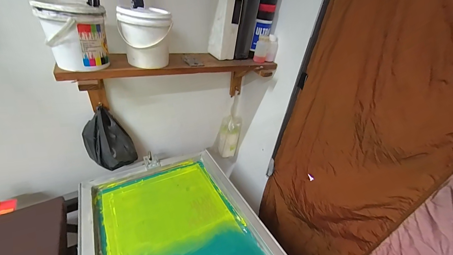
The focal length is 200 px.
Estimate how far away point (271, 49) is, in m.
0.694
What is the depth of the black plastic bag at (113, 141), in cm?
70.0
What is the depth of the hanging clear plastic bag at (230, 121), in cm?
100.4
